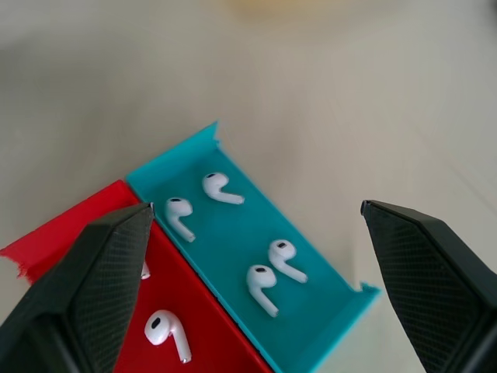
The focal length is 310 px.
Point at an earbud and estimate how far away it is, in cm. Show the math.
Location: (163, 324)
Opposite edges: (148, 319), (188, 344)
Size in pixels = √((188 − 148)² + (344 − 319)²) = 47 px
Actual size ≈ 2.9 cm
Depth = focal length × actual size / size in pixels = 310 × 2.9 / 47 = 19.1 cm
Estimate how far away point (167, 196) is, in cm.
23.1
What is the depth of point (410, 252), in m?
0.075
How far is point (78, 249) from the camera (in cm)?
6.6
